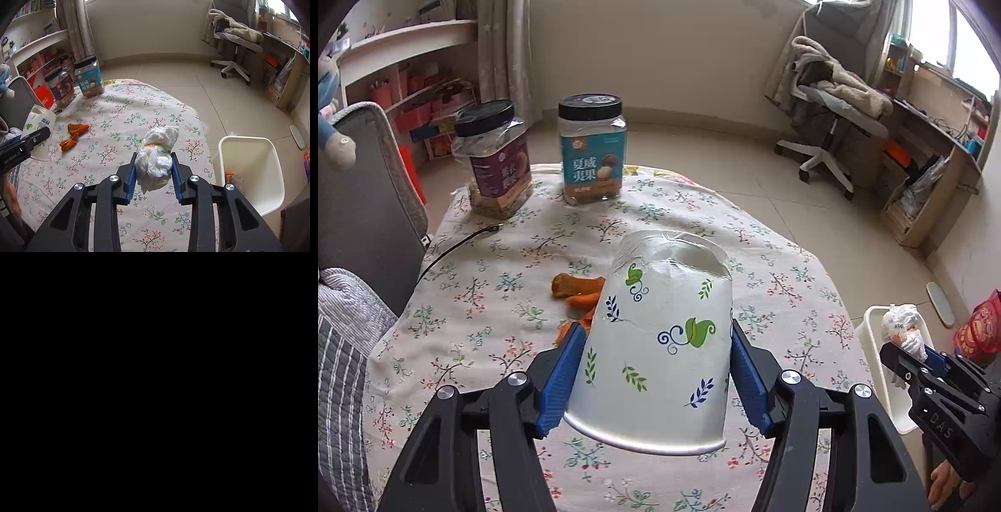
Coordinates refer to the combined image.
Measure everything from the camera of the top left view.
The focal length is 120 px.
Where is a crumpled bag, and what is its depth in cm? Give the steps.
Pixel: (157, 154)
Opposite edges: (137, 155), (172, 162)
Size in the image = sqrt((172 - 137)^2 + (162 - 155)^2) = 36 px
Physical size: about 3.1 cm
Distance = focal length * physical size / size in the image = 120 * 3.1 / 36 = 10.3 cm
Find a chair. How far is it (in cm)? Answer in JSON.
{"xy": [238, 43], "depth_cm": 69.9}
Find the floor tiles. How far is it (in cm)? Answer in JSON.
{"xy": [174, 78], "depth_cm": 105.8}
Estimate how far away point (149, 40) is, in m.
1.235
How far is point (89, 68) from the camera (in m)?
0.349
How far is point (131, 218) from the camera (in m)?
0.170
